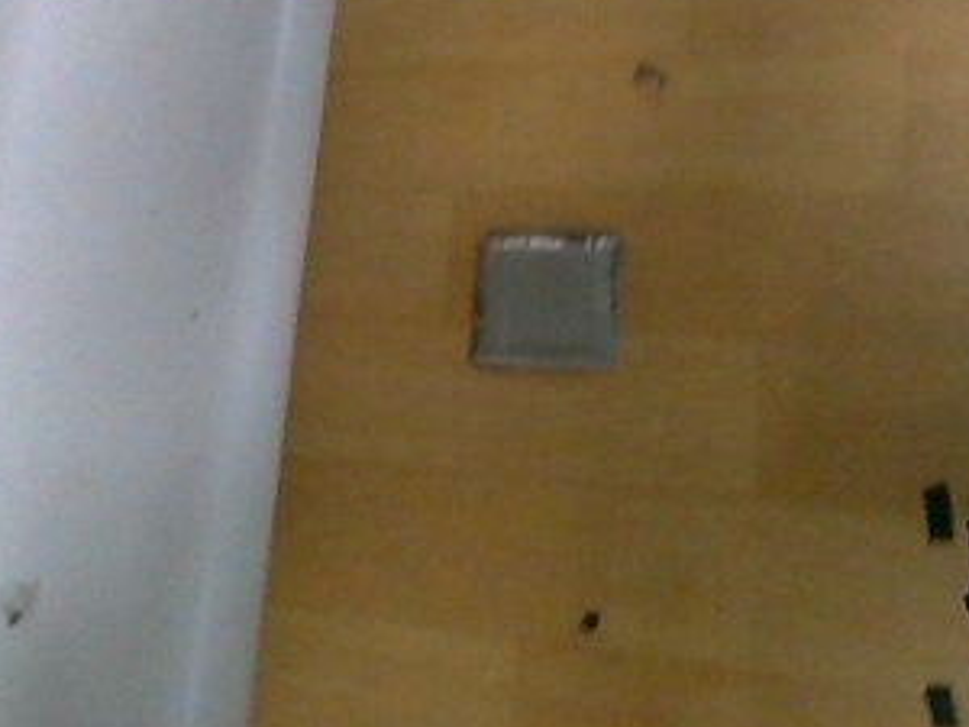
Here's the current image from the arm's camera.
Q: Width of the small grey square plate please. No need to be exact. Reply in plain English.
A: I'd estimate 113 mm.
